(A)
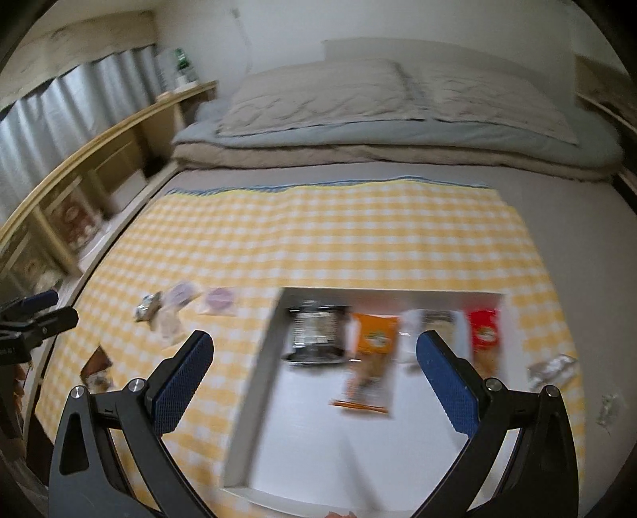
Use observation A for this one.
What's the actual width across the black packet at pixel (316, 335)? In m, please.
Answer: 0.068
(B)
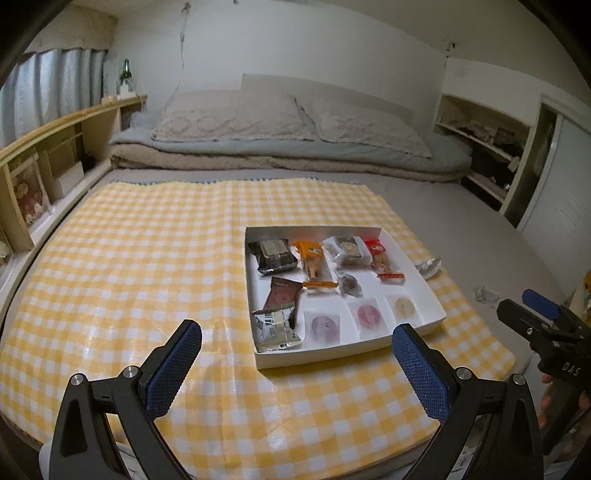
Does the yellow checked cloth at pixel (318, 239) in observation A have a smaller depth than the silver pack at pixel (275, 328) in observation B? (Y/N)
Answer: N
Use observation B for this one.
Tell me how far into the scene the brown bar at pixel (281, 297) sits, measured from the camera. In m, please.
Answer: 0.426
